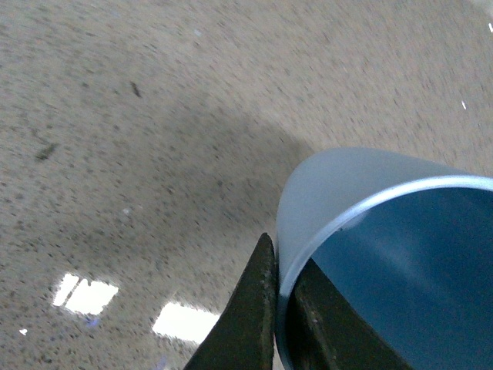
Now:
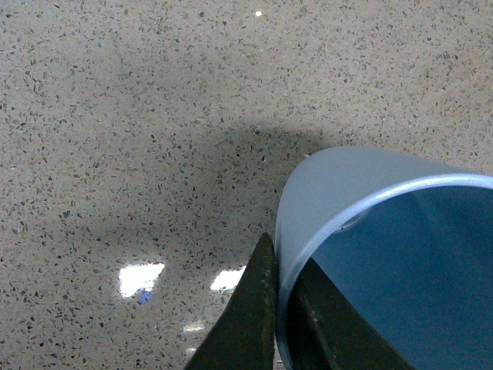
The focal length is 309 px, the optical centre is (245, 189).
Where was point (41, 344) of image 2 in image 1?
out of view
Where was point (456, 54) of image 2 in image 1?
out of view
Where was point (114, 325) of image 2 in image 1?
out of view
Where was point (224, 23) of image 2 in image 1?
hidden
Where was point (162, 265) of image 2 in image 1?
hidden
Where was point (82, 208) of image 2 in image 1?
hidden
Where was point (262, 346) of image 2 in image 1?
on the gripper
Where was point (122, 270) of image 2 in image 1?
hidden
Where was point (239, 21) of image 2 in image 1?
hidden
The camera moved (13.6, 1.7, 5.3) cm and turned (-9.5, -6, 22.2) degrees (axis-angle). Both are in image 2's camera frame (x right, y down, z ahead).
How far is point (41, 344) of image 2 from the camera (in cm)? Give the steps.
Match in image 1: out of view, so can't triangulate
Depth by eye ≈ 16.2 cm
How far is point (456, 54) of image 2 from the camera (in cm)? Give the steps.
Match in image 1: out of view, so can't triangulate
Depth by eye ≈ 21.3 cm
